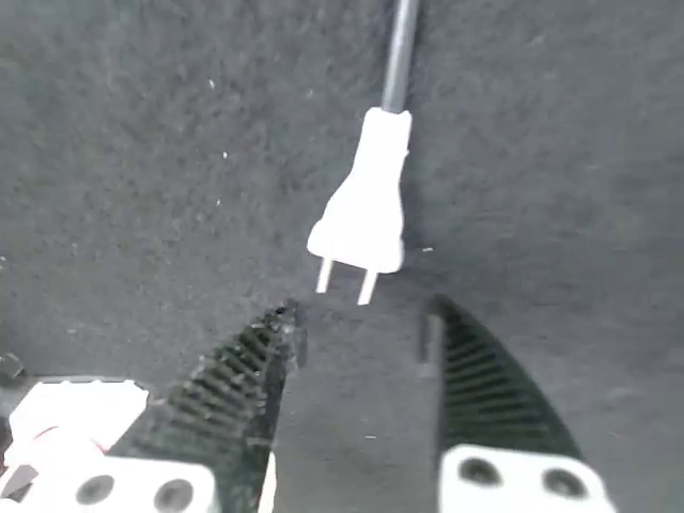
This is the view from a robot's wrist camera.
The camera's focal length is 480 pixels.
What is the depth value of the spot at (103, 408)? Around 0.194 meters.
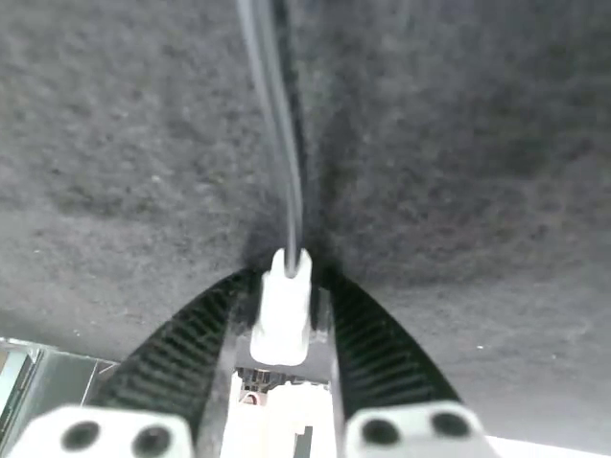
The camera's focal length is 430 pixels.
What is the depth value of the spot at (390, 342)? Around 0.099 meters.
